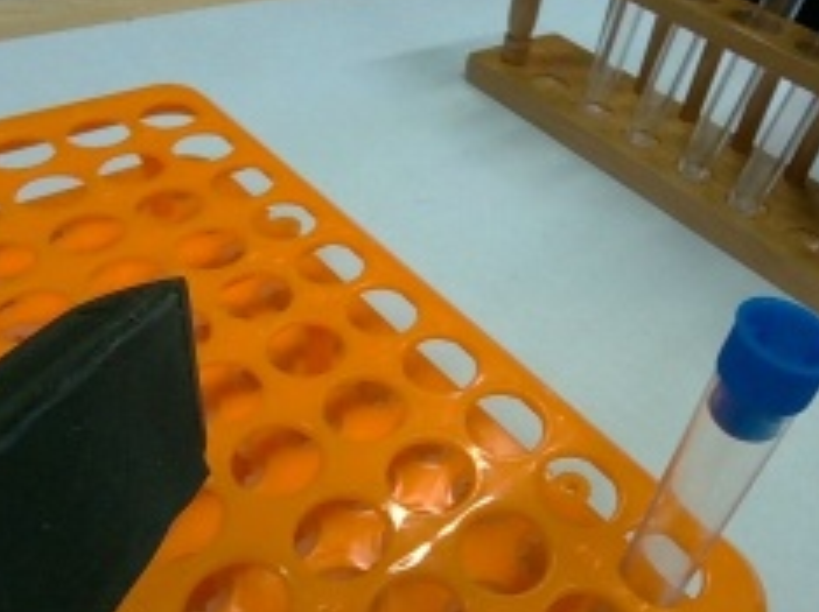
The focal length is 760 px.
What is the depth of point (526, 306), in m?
0.277
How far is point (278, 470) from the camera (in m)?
0.158
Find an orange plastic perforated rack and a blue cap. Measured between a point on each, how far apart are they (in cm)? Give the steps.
Orange plastic perforated rack: at (383, 564), depth ≈ 14.3 cm
Blue cap: at (782, 347), depth ≈ 11.4 cm
Difference in the image plane ≈ 7.8 cm
Depth difference = 14.3 − 11.4 = 2.9 cm
Straight-line distance = √(difference in the image plane² + depth difference²) = √(7.8² + 2.9²) = 8.3 cm
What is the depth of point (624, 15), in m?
0.349
